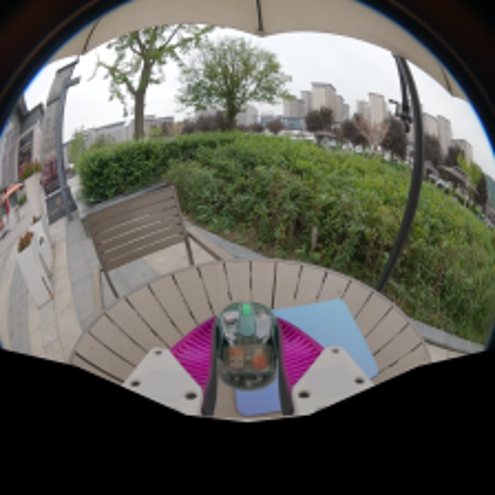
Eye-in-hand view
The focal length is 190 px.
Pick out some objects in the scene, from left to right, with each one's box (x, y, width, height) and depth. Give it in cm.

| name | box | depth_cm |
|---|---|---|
| brown slatted chair | [84, 183, 146, 131] | 81.3 |
| light blue mouse pad | [234, 298, 144, 117] | 35.0 |

